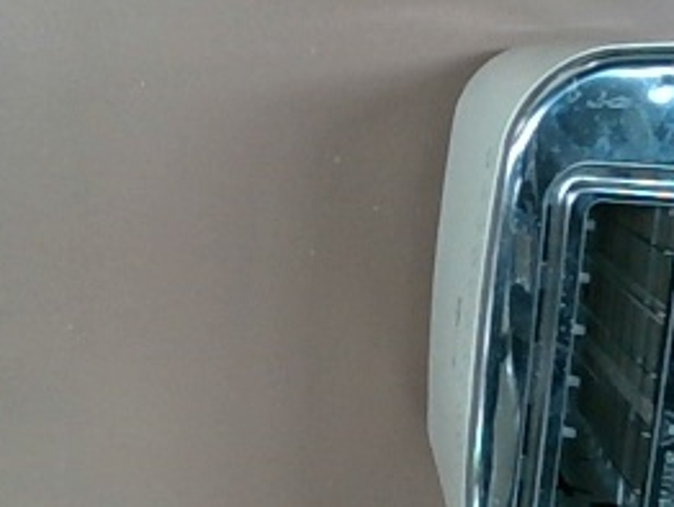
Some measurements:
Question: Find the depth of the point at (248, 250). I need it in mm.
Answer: The point at (248, 250) is at a depth of 546 mm.

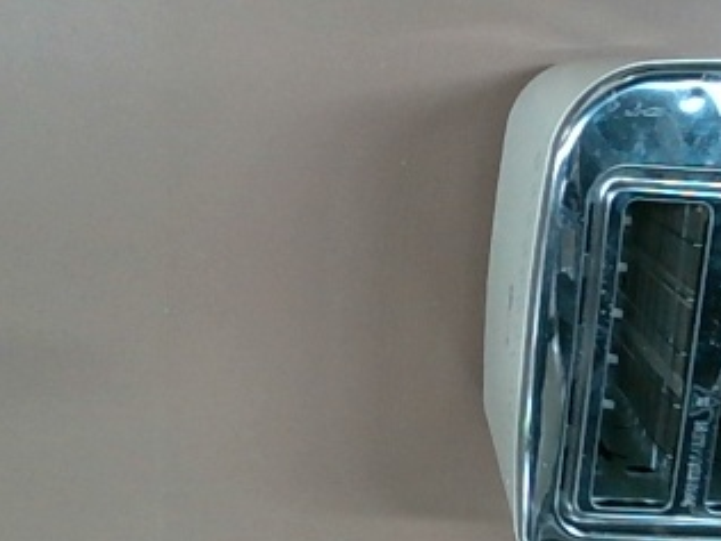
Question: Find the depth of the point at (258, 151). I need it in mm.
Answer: The point at (258, 151) is at a depth of 536 mm.

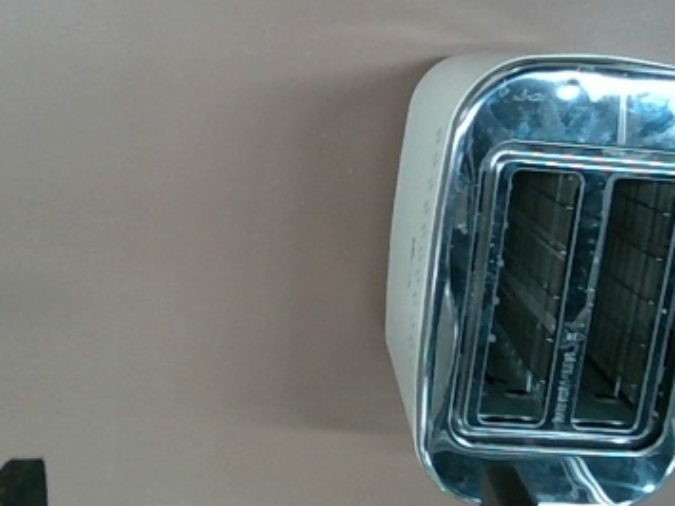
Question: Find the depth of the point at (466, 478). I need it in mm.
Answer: The point at (466, 478) is at a depth of 411 mm.

